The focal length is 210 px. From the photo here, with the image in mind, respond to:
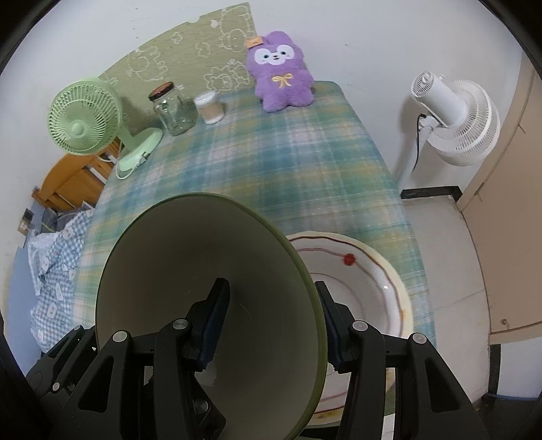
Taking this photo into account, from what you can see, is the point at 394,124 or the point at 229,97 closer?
the point at 229,97

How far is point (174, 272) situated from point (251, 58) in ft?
1.608

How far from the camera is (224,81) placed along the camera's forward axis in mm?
469

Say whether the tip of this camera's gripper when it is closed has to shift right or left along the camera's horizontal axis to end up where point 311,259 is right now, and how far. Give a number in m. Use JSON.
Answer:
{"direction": "right", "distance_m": 0.042}

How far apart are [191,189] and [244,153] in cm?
12.0

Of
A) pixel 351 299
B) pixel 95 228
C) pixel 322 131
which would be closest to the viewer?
pixel 351 299

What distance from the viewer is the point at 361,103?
52.7 centimetres

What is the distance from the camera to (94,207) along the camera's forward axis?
81.4cm

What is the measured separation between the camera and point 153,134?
49.0 centimetres

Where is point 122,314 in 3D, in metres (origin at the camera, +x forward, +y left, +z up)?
(0.097, 0.090, -0.050)

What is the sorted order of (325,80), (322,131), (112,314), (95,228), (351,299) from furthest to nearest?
(325,80), (95,228), (322,131), (351,299), (112,314)

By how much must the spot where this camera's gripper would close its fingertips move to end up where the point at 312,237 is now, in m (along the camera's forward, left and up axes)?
(0.080, -0.042, 0.031)

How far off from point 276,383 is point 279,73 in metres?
0.499

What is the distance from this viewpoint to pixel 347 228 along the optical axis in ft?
0.860

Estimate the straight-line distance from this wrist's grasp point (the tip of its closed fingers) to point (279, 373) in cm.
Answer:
5.4

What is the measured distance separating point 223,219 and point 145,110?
2.244 ft

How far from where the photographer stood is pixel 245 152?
373 mm

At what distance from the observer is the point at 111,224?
0.385 m

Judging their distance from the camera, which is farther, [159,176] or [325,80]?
[325,80]

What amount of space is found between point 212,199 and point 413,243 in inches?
10.24

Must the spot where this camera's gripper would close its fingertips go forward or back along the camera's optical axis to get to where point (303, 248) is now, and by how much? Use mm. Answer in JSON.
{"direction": "forward", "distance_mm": 80}

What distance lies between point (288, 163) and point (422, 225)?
1.012 meters

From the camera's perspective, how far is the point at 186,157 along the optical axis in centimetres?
41.4

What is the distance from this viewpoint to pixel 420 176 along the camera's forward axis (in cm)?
83.7

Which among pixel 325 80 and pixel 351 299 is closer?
pixel 351 299

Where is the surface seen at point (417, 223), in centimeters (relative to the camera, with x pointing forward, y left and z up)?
(94.3, -81.7, 4.8)

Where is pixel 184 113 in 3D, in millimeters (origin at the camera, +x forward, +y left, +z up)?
(433, 214, 298)
